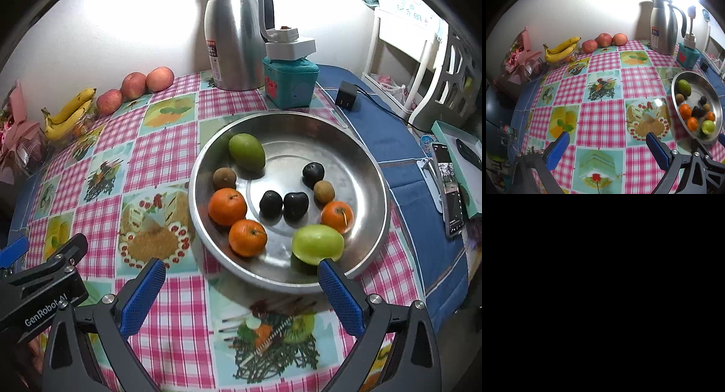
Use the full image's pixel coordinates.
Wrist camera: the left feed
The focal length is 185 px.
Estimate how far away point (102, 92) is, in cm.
36.1
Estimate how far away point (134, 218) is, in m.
0.220
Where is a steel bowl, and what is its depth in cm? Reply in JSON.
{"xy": [370, 168], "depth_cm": 19.1}
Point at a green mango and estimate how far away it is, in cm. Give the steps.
Pixel: (247, 152)
Edge pixels: (232, 136), (263, 170)
Size in the image = sqrt((263 - 232)^2 + (170 - 136)^2) = 46 px
Actual size ≈ 5.8 cm
Distance = focal length * actual size / size in the image = 185 * 5.8 / 46 = 23.3 cm
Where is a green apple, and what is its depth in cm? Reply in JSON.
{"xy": [318, 244], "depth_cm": 15.2}
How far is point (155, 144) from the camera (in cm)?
27.9
